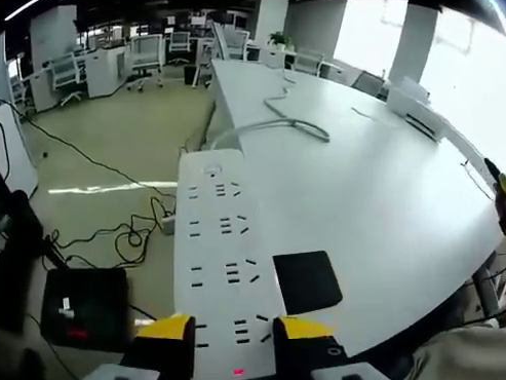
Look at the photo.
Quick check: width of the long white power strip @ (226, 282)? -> 7.0 centimeters
